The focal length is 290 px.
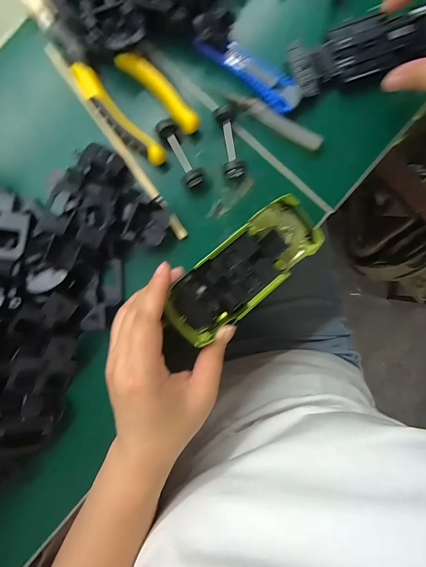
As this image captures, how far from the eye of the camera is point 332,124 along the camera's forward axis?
0.25 m

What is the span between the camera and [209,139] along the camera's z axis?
0.25 metres

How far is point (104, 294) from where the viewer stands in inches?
10.00

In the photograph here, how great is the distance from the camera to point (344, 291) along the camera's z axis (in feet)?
3.43

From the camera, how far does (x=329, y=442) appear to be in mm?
238

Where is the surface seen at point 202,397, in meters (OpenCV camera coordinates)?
(-0.007, 0.082, 0.214)

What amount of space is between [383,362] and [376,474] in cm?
93.0

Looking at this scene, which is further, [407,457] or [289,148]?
[289,148]

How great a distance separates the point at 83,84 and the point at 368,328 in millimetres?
1057

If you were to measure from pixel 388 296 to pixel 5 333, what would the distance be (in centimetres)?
108.6

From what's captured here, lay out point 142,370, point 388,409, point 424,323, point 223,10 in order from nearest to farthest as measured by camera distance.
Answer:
point 142,370
point 223,10
point 388,409
point 424,323

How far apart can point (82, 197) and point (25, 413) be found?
0.17 m

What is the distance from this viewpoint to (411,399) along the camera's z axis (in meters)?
0.96

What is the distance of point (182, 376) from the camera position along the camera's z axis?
21.7 centimetres

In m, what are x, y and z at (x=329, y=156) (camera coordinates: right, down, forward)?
(0.105, -0.115, 0.257)

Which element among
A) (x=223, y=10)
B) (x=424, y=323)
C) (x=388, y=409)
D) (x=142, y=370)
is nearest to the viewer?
(x=142, y=370)

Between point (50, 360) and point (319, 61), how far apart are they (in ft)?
1.06

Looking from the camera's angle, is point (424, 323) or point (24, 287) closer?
point (24, 287)

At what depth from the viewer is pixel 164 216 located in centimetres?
24.0

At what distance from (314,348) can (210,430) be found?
18.9 cm

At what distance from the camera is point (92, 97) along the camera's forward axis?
23.3 cm

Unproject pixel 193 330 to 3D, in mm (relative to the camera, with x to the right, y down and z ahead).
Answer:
(-15, 37, 235)
